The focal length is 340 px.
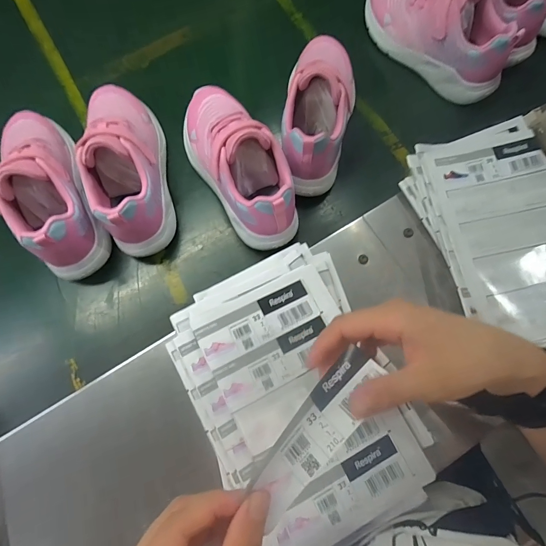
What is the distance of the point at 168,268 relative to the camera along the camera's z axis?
1.387ft

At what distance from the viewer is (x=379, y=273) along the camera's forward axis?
1.319ft

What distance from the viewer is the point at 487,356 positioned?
0.224 meters

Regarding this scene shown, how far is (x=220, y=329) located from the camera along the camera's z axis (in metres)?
0.342

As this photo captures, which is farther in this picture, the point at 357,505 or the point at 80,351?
the point at 80,351

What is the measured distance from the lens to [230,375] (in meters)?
0.333

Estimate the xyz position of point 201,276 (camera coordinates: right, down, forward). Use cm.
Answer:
(-8.8, 0.4, 42.6)

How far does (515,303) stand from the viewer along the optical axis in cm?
38.1

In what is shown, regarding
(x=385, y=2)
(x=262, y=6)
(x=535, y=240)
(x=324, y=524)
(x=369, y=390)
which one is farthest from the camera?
(x=262, y=6)

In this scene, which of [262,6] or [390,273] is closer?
[390,273]

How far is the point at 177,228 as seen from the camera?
1.437 ft

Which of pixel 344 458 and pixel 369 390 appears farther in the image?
pixel 344 458

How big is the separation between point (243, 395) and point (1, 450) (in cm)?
25.5

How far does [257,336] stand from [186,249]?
15.7 centimetres

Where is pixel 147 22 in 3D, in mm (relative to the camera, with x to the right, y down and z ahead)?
(-206, -413, 566)

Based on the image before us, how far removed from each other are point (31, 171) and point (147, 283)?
16.4 centimetres

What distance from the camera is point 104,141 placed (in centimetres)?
35.6

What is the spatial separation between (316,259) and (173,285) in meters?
0.175

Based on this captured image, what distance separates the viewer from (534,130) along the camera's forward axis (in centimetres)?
42.9

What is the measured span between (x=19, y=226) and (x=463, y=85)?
0.573 meters

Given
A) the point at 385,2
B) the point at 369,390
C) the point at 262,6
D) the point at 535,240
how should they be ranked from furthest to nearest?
1. the point at 262,6
2. the point at 385,2
3. the point at 535,240
4. the point at 369,390

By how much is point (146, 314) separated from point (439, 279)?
1.165 feet

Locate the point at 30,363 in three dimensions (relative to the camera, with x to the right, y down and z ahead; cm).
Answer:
(-28.8, 10.8, 40.8)
